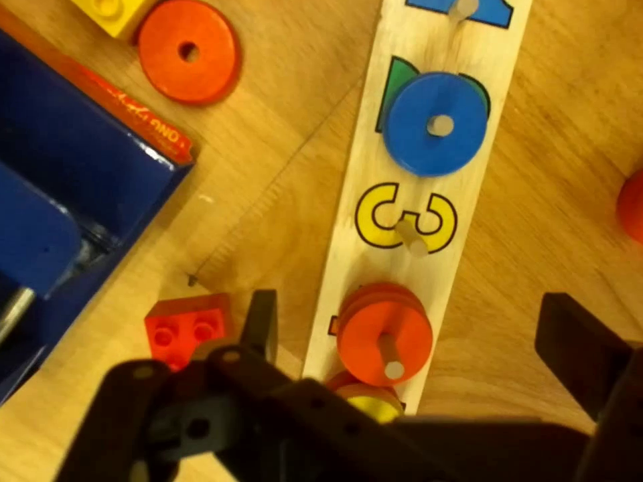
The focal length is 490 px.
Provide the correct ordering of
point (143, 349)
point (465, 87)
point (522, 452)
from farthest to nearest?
1. point (143, 349)
2. point (465, 87)
3. point (522, 452)

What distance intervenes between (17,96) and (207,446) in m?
0.129

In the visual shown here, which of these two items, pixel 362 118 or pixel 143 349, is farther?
pixel 143 349

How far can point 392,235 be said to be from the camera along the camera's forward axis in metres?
0.198

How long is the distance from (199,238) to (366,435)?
0.142m

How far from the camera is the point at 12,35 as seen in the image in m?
0.159

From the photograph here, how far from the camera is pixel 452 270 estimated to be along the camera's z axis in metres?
0.202

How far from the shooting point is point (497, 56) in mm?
182

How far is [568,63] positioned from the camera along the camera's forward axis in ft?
0.641

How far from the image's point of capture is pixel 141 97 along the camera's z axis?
0.193 metres

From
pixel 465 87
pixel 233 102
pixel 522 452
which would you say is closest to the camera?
pixel 522 452

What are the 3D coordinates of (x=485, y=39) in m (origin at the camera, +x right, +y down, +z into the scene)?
(0.060, -0.074, 0.181)

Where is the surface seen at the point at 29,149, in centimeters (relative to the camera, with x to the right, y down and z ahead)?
(-9.8, -3.1, 16.5)

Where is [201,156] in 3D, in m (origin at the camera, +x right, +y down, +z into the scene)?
(-0.049, -0.034, 0.200)

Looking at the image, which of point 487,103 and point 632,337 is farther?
point 632,337

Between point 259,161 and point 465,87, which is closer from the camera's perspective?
point 465,87

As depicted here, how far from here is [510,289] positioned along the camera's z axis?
0.218m

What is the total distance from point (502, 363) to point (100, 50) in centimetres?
21.6

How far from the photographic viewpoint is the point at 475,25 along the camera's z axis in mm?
180

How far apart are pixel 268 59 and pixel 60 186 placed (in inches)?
3.51

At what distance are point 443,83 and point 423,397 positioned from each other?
0.141m

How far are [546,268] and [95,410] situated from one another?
188mm

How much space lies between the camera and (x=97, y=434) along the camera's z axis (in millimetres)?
88
